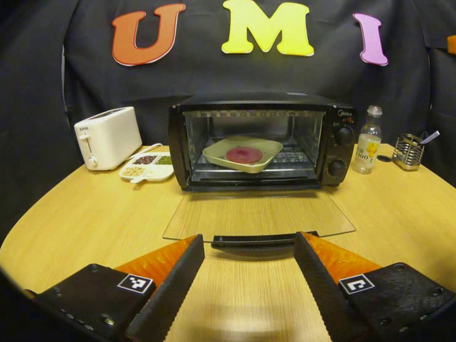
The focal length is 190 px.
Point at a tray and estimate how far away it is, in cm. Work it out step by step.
Location: (269, 146)
Edge pixels: (205, 148), (272, 158)
Span in pixels = sqrt((272 - 205)^2 + (158 - 148)^2) = 68 px
Actual span: about 14.8 cm
Distance from the camera = focal length * actual span / span in pixels = 190 * 14.8 / 68 = 41.4 cm
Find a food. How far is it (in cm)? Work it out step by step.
Location: (245, 155)
Edge pixels: (225, 155), (262, 155)
Span in pixels = 262 - 225 = 37 px
Actual span: about 7.5 cm
Distance from the camera = focal length * actual span / span in pixels = 190 * 7.5 / 37 = 38.5 cm
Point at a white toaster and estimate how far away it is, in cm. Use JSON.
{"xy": [106, 133], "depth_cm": 39.6}
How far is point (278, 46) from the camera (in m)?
0.580
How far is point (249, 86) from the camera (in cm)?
63.0
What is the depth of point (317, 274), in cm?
8.7
